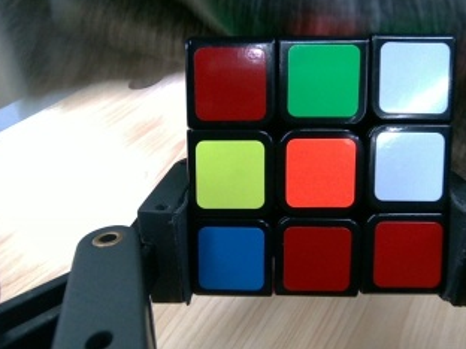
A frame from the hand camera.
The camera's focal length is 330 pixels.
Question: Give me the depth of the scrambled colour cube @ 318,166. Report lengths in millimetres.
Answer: 79mm

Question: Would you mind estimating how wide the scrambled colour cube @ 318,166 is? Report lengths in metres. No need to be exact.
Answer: 0.06m

